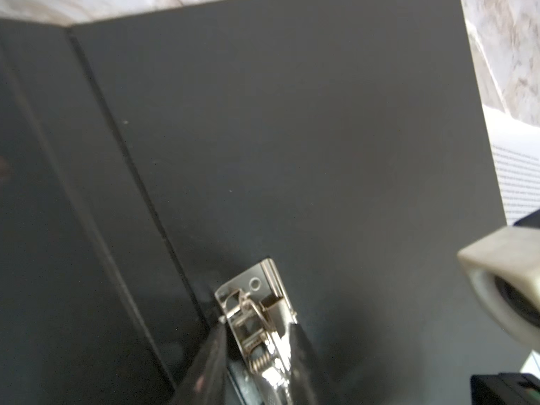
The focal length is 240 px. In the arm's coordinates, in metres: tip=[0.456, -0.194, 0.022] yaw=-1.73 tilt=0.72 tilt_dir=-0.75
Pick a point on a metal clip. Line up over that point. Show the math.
Metal clip: pixel (253, 301)
Going straight down, the gripper lands at: (250, 338)
Gap right in the image ≈ 0.002 m
Gap up in the image ≈ 0.012 m
Image right, in the arm's axes = (cos(yaw), sin(yaw)) = (cos(-1.73), sin(-1.73)) = (-0.159, -0.987)
Image up, in the arm's axes = (-sin(yaw), cos(yaw)) = (0.987, -0.159)
Move = gap right × image right + gap up × image up = 0.002 × (-0.159, -0.987) + 0.012 × (0.987, -0.159) = (0.012, -0.004) m
New position = tip + move = (0.456, -0.194) + (0.012, -0.004) = (0.468, -0.198) m
Length of the move = √(0.012² + (-0.004)²) = 0.013 m
Lined up before the move (within 0.02 m)? 0.013 < 0.02, so yes
